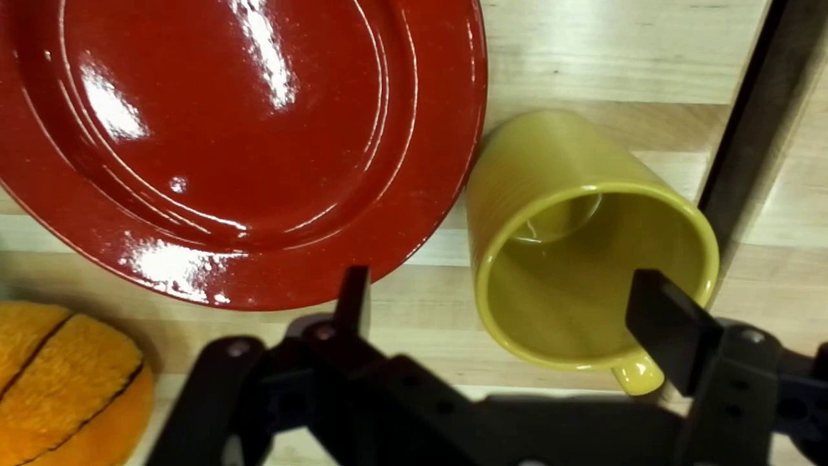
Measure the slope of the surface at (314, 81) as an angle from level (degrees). 3 degrees
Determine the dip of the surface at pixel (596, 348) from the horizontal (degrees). 85 degrees
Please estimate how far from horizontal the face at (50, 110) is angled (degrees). 33 degrees
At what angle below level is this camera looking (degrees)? 59 degrees
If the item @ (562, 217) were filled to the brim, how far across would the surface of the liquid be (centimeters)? 8 cm
